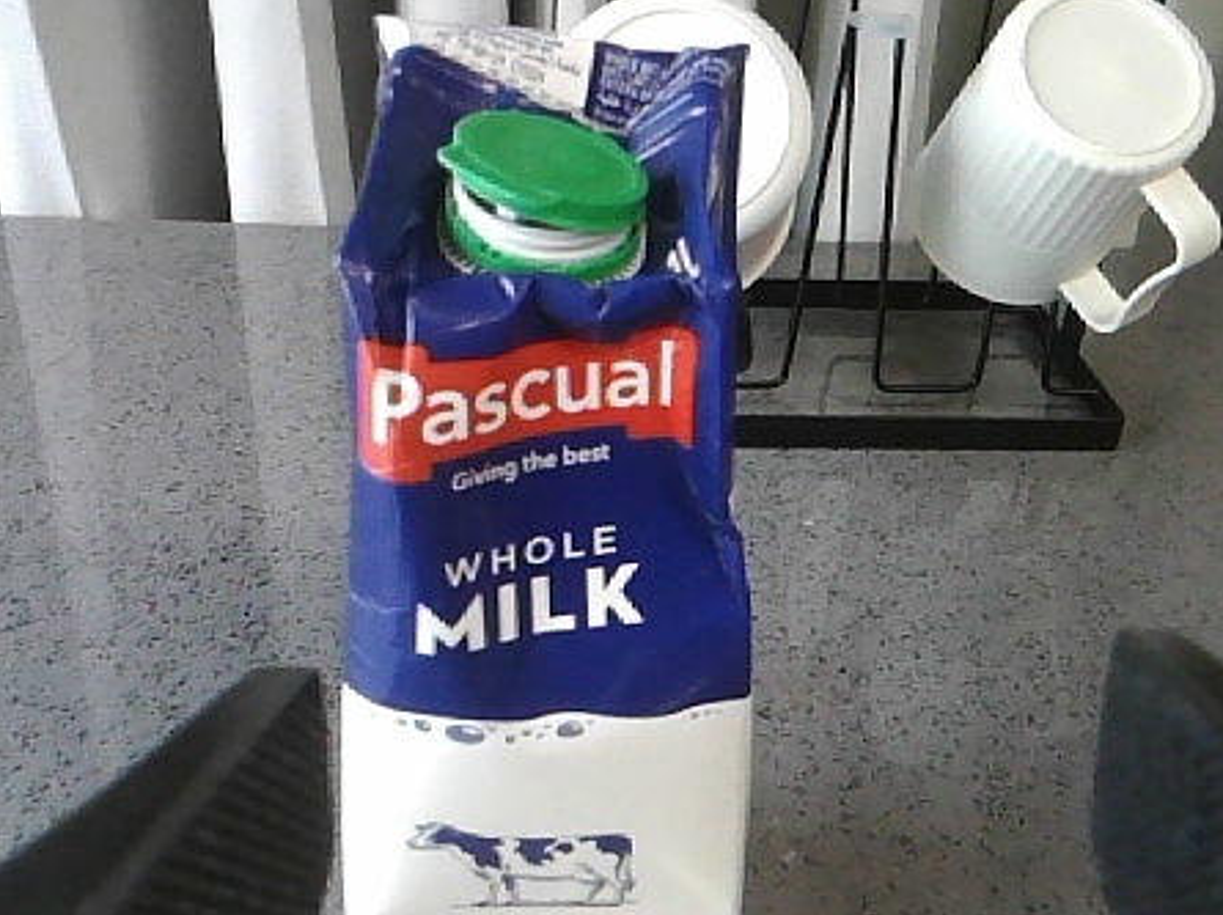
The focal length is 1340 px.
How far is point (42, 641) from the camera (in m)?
0.383
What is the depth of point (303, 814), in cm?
10.0
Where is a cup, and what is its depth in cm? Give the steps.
Pixel: (1084, 111)
Endpoints: (1004, 303), (1180, 24)
Size in the image = √((1180 - 1004)² + (303 - 24)²) = 330 px
Real size ≈ 11.4 cm
Distance = focal length · real size / size in the image = 1340 · 11.4 / 330 = 46.3 cm
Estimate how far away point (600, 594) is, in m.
0.213
